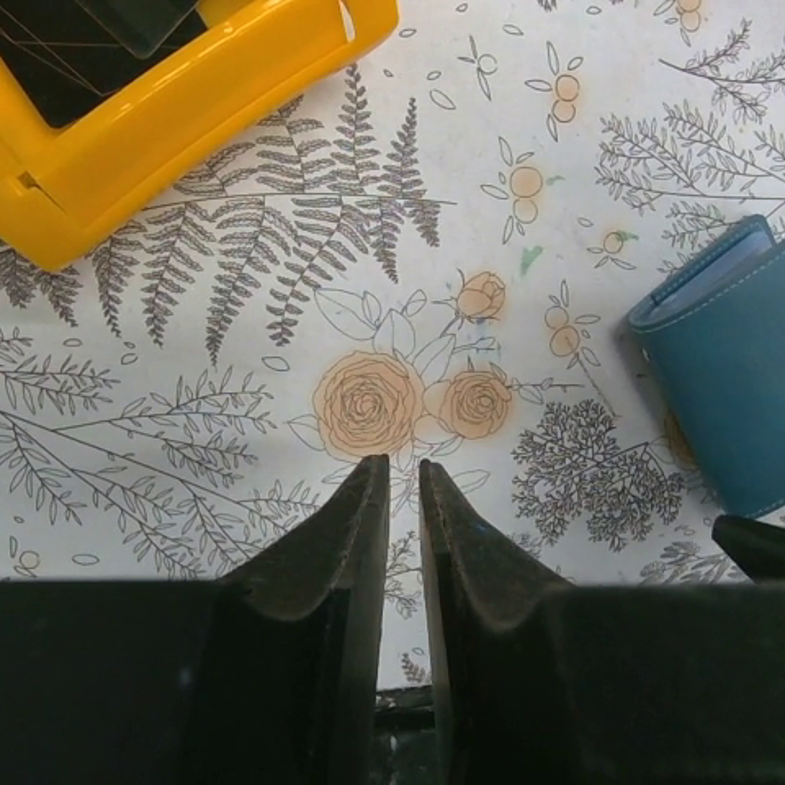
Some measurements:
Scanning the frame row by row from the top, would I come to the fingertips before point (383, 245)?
no

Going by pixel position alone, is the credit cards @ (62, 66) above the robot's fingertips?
yes

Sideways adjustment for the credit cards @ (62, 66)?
9.5 centimeters to the left

